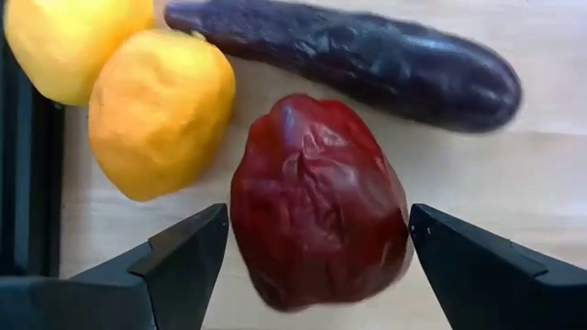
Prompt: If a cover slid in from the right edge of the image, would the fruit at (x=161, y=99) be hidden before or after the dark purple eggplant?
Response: after

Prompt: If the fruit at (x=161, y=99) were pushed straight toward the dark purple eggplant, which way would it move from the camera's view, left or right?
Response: right

